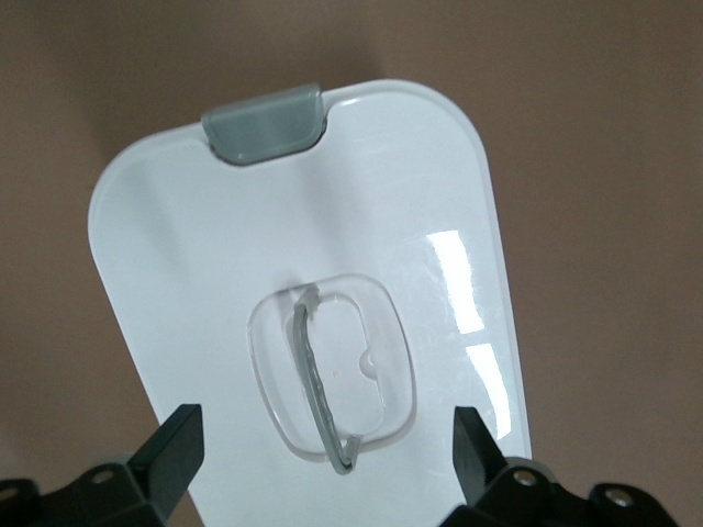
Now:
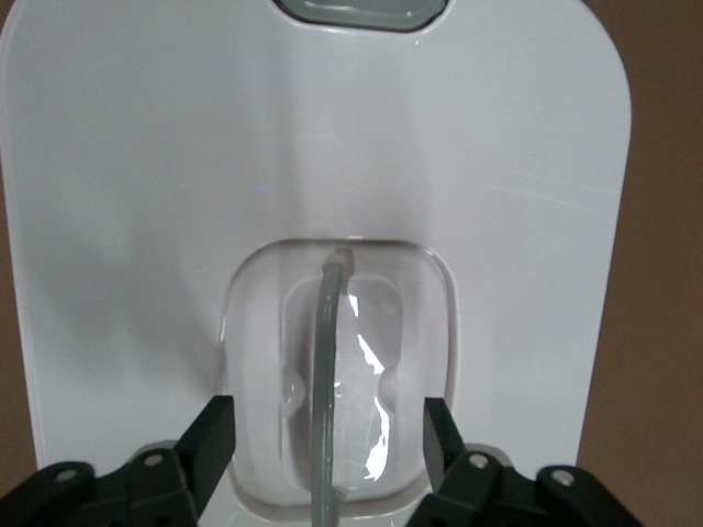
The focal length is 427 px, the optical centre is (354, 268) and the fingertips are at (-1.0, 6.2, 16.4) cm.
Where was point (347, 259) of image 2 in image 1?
[311, 301]
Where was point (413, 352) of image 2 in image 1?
[378, 339]
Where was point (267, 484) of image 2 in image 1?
[309, 441]
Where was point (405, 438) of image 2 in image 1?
[391, 395]
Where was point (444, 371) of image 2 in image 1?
[404, 348]
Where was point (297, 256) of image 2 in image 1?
[285, 298]
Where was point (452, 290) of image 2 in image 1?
[390, 297]
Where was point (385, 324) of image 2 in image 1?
[352, 326]
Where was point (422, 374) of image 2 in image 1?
[389, 352]
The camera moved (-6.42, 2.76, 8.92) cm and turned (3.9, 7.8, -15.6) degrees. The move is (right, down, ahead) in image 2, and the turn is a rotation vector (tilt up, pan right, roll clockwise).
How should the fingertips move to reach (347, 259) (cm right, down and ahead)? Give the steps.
Same point in image 1: (311, 301)
Lens distortion: small
With the camera's turn undone = (311, 301) rotated by (-3.9, -7.8, 15.6) degrees = (240, 310)
Parallax in x = 240 − 347 = -107 px
Pixels from centre = 240 − 354 = -114 px
Depth = (focal length × move right − pixels from centre × move ahead) ÷ parallax = (427 × (-6.42) − (-114) × 8.92) ÷ (-107) = (-2741.34 − (-1016.88)) ÷ (-107) = -1724.46 ÷ (-107) = 16.1 cm
Right of the camera = (x − centre x) × depth ÷ focal length = (347 − 354) × 16.1 ÷ 427 = -0.3 cm
Down from the camera = (y − centre y) × depth ÷ focal length = (259 − 268) × 16.1 ÷ 427 = -0.3 cm
Offset = (right, down, depth) − fingertips = (-0.3, -0.3, 16.1) − (-1.0, 6.2, 16.4) = (0.7, -6.5, -0.3) cm
Between the fingers? no
